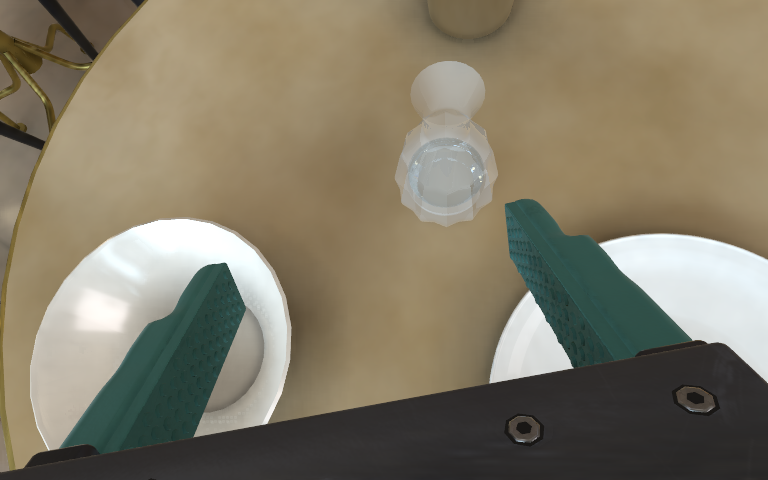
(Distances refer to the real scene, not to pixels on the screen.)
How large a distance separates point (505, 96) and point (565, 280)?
24.7cm

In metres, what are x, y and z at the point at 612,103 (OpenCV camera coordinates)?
(0.156, -0.093, 0.308)

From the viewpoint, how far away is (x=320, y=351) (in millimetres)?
284

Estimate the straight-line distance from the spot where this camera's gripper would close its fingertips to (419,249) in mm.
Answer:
145

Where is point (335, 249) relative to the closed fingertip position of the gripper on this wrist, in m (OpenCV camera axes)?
(-0.027, 0.000, 0.150)

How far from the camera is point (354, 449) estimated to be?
59 mm

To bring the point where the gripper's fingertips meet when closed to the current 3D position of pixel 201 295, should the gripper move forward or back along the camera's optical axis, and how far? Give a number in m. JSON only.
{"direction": "back", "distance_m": 0.019}

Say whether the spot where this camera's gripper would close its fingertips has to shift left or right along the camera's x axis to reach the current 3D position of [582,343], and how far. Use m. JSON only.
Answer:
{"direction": "right", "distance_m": 0.046}

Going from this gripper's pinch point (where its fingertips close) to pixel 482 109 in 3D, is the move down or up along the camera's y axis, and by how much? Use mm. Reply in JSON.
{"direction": "up", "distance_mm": 98}

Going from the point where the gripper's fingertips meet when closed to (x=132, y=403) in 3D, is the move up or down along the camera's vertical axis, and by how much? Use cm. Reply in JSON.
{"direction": "down", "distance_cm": 2.9}

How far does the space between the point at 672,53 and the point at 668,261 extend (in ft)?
0.507

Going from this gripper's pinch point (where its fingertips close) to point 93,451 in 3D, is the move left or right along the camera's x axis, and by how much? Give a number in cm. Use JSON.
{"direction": "left", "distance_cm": 4.9}

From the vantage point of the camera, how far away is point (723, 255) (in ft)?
0.835

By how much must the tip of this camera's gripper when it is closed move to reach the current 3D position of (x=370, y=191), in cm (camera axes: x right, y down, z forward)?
(-0.4, -4.0, 15.8)

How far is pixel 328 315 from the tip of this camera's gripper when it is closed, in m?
0.147

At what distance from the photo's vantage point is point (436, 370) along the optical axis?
27.3 centimetres

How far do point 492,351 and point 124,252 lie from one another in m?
0.224

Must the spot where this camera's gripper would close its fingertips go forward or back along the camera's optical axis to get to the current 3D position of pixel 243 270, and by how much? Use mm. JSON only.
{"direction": "forward", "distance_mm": 112}

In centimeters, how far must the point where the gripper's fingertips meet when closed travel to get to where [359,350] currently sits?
14.4

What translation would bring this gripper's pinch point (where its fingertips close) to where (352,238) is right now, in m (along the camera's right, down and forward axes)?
(-0.016, -0.007, 0.150)
